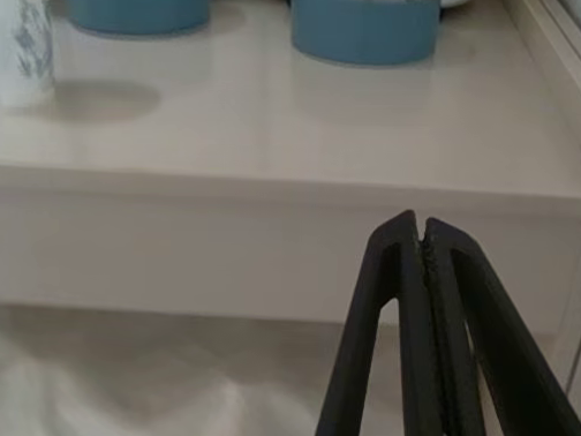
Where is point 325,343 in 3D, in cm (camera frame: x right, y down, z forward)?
(3.4, 11.8, 70.8)

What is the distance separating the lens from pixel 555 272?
1.446 ft

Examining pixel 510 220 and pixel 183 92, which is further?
pixel 183 92

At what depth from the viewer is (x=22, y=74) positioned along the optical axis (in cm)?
48.3

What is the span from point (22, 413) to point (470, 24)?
0.535 metres

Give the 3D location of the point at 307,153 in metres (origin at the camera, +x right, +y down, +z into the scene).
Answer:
(0.011, -0.038, 0.450)

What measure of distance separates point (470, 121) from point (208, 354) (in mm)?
338

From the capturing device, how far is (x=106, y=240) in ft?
1.498

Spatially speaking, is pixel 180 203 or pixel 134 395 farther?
pixel 134 395

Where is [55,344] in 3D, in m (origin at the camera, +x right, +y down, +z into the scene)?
(-0.215, 0.117, 0.711)

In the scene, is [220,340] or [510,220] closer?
[510,220]

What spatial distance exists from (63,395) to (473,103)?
1.443 feet

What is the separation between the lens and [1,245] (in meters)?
0.465

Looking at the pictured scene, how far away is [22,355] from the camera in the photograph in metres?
0.706

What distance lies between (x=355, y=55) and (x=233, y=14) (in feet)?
0.525

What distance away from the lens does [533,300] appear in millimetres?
453

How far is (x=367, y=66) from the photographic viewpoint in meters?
0.578

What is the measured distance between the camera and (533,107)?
1.692ft

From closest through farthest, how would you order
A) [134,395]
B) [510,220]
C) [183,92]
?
1. [510,220]
2. [183,92]
3. [134,395]

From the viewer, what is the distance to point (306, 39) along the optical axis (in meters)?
0.596

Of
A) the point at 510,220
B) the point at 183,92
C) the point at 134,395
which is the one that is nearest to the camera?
the point at 510,220

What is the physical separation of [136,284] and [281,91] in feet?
0.549

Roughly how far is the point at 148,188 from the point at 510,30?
0.390m
